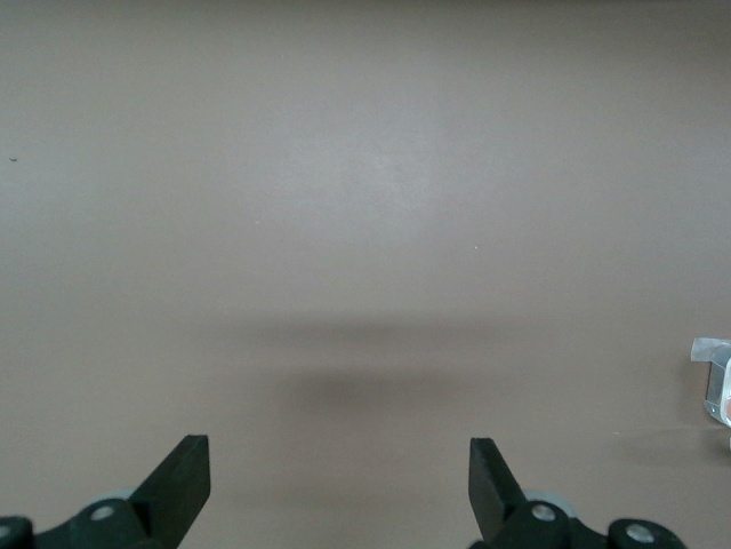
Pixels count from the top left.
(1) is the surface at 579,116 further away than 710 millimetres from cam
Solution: No
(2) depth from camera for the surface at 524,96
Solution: 537 millimetres
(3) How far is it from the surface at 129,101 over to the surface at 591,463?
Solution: 749 millimetres
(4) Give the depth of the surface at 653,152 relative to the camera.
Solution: 541 millimetres
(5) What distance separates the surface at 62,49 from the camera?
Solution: 536 millimetres
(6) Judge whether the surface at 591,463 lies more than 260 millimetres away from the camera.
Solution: Yes
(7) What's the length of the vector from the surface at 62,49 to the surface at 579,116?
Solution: 637 millimetres
